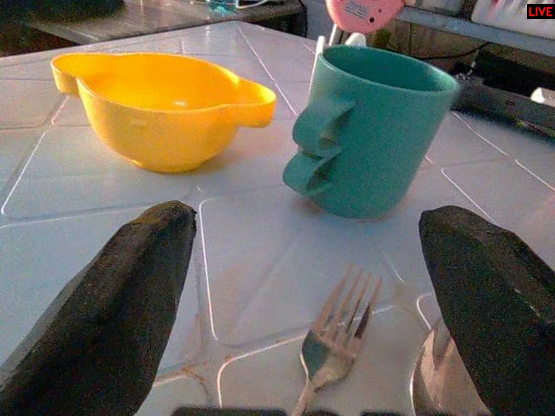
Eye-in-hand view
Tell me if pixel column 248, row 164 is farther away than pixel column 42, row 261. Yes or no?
Yes
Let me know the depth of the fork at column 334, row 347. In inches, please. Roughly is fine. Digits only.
6
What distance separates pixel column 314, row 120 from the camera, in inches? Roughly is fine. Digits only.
6
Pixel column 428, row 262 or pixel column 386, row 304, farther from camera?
pixel column 386, row 304
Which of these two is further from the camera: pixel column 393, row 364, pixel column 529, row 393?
pixel column 393, row 364
